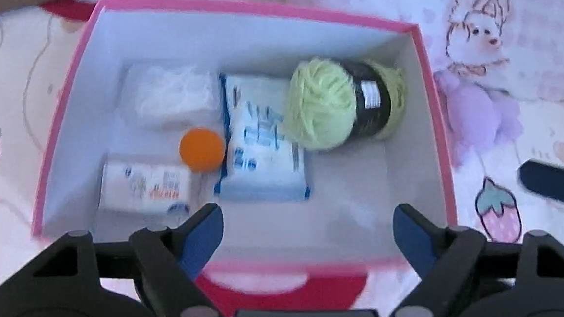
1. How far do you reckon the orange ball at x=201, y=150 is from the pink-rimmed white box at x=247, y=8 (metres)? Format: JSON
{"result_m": 0.125}
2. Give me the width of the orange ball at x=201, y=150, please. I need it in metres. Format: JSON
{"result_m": 0.040}
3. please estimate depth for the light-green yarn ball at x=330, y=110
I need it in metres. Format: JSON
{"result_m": 0.289}
